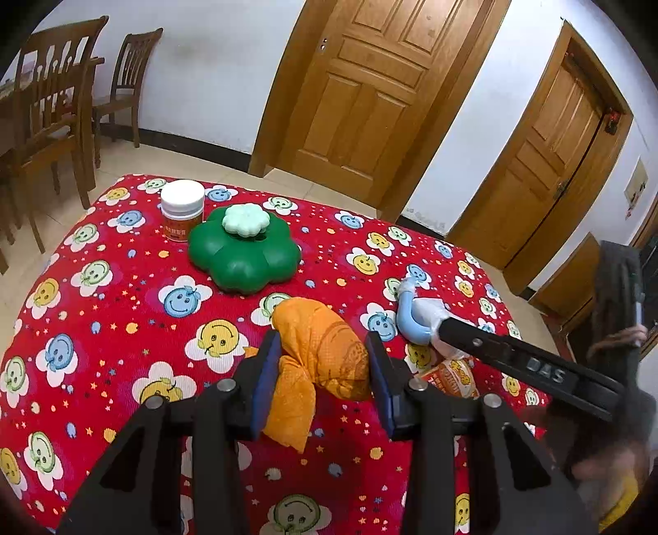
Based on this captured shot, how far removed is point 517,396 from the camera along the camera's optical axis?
19.4cm

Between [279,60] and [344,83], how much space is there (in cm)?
41.5

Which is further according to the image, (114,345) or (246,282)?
(246,282)

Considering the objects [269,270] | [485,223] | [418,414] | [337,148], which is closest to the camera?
[418,414]

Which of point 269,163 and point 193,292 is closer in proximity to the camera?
point 193,292

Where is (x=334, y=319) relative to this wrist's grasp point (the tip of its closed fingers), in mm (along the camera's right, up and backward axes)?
(4, 12, 13)

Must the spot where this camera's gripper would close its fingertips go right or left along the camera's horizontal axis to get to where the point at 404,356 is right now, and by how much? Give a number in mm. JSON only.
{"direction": "right", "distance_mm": 64}

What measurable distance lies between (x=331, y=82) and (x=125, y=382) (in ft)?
5.391

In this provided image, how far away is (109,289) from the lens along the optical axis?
13.7 cm

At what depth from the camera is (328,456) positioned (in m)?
0.119

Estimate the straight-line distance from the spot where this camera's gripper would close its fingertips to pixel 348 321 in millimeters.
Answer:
72

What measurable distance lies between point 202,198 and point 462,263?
0.366 meters

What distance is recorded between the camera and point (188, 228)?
0.191m

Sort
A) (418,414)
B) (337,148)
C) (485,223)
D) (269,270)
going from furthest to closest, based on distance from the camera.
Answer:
(485,223) → (337,148) → (269,270) → (418,414)

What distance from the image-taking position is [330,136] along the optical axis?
1.445 m

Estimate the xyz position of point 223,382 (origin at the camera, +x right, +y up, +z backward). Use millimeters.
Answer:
(-35, -37, -75)

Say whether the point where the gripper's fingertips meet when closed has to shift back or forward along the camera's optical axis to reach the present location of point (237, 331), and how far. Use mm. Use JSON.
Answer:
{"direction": "forward", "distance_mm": 31}

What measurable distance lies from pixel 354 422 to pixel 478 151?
1516mm

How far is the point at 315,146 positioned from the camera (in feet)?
4.927

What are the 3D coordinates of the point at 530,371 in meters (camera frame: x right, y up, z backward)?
(0.103, -0.050, -0.089)

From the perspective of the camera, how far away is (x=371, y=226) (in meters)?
0.317

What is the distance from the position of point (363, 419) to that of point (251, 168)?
158.1 cm

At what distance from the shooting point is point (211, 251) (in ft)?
0.576

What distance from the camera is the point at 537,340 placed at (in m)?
1.384

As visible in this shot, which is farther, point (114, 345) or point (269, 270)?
point (269, 270)

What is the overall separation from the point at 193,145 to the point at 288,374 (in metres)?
1.775

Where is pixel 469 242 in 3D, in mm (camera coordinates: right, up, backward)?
(1132, 233, -1772)
